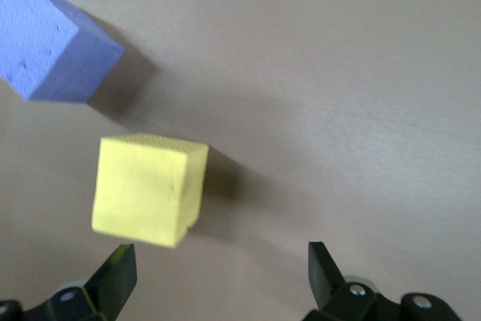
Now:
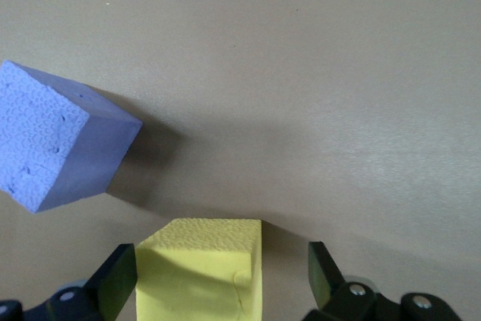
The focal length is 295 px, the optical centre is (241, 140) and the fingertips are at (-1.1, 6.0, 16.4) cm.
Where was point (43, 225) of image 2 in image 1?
[32, 114]
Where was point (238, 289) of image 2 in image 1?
[173, 179]
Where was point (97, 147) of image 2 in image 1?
[83, 59]
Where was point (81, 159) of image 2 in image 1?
[69, 65]
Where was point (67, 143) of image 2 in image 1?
[58, 48]
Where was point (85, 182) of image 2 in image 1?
[70, 87]
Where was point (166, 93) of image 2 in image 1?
[148, 28]
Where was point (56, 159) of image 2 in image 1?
[48, 60]
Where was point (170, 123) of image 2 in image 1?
[148, 54]
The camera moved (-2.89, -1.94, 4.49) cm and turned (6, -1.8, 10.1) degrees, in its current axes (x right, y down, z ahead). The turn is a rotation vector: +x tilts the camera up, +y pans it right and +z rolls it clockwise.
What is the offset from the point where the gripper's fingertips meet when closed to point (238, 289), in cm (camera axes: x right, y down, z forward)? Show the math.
In image 1: (173, 179)
Lens distortion: small
With the camera's turn undone = (173, 179) rotated by (-6, 1.8, -10.1) degrees = (192, 221)
Shift in y = 221 - 289 = -68 px
Pixels from centre = 221 - 140 = 81 px
Depth = (focal length * move down - pixels from centre * move ahead) / shift = (295 * (-1.94) - 81 * 4.49) / (-68) = (-572.3 - 363.69) / (-68) = -935.99 / (-68) = 13.8 cm
Right of the camera = (x - centre x) * depth / focal length = (238 - 241) * 13.8 / 295 = -0.1 cm
Down from the camera = (y - centre y) * depth / focal length = (289 - 140) * 13.8 / 295 = 7.0 cm
From the fingertips = (right, down, depth) - fingertips = (-0.1, 7.0, 13.8) - (-1.1, 6.0, 16.4) = (1.0, 1.0, -2.6) cm
Would closing now pinch that exact spot? maybe
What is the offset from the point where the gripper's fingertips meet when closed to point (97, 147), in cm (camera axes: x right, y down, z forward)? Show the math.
In image 1: (83, 59)
Lens distortion: small
With the camera's turn undone = (83, 59) rotated by (-6, 1.8, -10.1) degrees = (89, 119)
Shift in y = 119 - 147 = -28 px
Pixels from centre = 119 - 140 = -21 px
Depth = (focal length * move down - pixels from centre * move ahead) / shift = (295 * (-1.94) - (-21) * 4.49) / (-28) = (-572.3 - (-94.29)) / (-28) = -478.01 / (-28) = 17.1 cm
Right of the camera = (x - centre x) * depth / focal length = (97 - 241) * 17.1 / 295 = -8.3 cm
Down from the camera = (y - centre y) * depth / focal length = (147 - 140) * 17.1 / 295 = 0.4 cm
From the fingertips = (right, down, depth) - fingertips = (-8.3, 0.4, 17.1) - (-1.1, 6.0, 16.4) = (-7.2, -5.6, 0.7) cm
Would closing now pinch that exact spot? no
